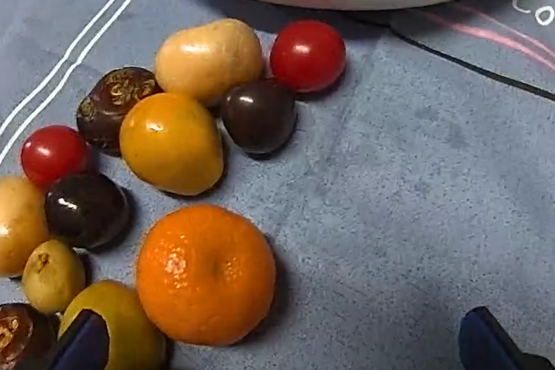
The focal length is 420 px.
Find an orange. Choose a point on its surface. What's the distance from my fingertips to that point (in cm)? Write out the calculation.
Where the fingertips would meet: pixel (290, 309), depth ≈ 12.9 cm
Orange: pixel (206, 269), depth ≈ 12.0 cm
Forward = object depth - fingertip depth = 12.0 - 12.9 = -0.9 cm
Right of the fingertips ≈ -2.5 cm
Down from the fingertips ≈ -1.4 cm
Total distance = √(forward² + right² + down²) = √((-0.9)² + (-2.5)² + (-1.4)²) = 3.0 cm
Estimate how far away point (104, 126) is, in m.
0.167
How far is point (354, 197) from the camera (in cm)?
16.0
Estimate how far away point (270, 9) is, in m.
0.205
